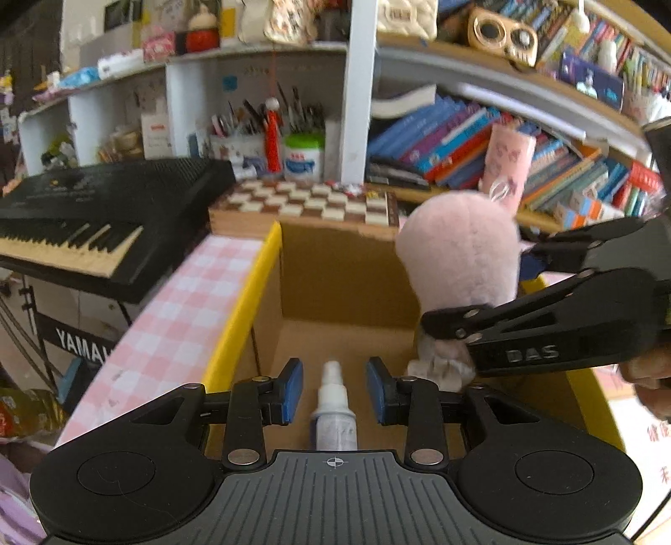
Between pixel <479, 125> and pixel <344, 275>, which is nearer the lens? Format: JSON
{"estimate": "pixel <344, 275>"}
Estimate depth: pixel <402, 126>. In inches, please. Format: JSON
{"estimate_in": 20.8}
hey which is further back, pixel <205, 82> or pixel <187, 216>
Format: JSON
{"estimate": "pixel <205, 82>"}
